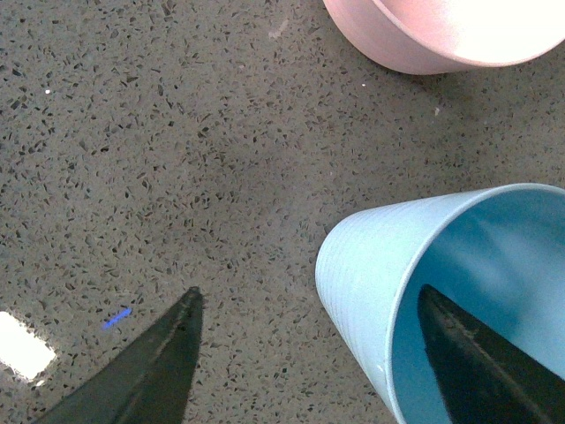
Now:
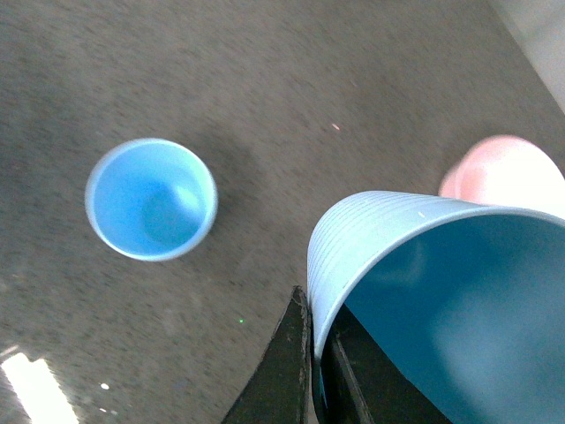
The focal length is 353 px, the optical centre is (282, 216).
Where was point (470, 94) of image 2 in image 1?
out of view
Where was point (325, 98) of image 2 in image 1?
out of view
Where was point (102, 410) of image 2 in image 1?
out of view
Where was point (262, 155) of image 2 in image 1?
out of view
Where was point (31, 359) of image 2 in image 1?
out of view
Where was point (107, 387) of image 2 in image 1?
out of view
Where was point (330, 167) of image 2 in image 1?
out of view
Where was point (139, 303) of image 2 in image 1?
out of view
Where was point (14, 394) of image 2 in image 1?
out of view
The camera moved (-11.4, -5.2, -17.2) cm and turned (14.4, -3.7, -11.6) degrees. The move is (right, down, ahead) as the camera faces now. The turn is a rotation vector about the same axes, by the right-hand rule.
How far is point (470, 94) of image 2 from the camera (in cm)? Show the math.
In image 1: out of view, so can't triangulate
Depth ≈ 37.7 cm
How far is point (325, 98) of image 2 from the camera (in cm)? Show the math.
In image 1: out of view, so can't triangulate
Depth ≈ 34.2 cm
